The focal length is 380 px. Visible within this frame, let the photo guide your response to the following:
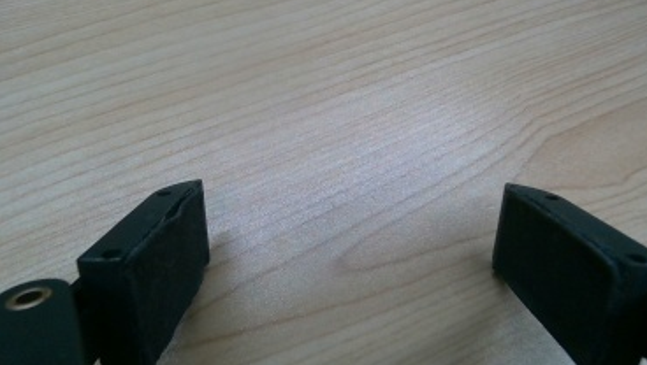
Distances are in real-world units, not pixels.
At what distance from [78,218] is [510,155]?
5.26 inches

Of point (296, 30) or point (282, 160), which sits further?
point (296, 30)

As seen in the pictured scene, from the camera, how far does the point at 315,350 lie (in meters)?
0.10

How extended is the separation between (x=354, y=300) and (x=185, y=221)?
49mm

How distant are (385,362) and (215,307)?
0.05 metres

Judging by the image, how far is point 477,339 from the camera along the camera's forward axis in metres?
0.10

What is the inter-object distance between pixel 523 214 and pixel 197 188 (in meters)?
0.07

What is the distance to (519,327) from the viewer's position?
10.0 centimetres

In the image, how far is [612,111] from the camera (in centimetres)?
13.4

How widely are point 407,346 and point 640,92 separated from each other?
126 mm

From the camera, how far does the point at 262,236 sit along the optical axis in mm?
108

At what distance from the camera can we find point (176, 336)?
9.5 cm

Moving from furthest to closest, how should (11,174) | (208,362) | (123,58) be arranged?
(123,58)
(11,174)
(208,362)

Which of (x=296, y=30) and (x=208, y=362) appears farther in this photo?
(x=296, y=30)

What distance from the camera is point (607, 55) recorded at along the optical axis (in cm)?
14.6

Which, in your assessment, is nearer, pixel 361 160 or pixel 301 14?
pixel 361 160

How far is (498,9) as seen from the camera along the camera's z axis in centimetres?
15.6

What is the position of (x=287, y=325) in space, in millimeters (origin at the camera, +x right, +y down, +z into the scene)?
(-9, 37, 98)

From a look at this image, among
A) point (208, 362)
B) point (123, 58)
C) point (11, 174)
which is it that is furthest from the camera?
point (123, 58)

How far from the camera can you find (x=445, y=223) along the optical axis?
0.11 m

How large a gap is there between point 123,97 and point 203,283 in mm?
72

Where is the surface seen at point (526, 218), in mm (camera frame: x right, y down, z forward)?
(42, 8, 80)

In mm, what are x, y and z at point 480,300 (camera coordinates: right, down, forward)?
(42, 32, 102)
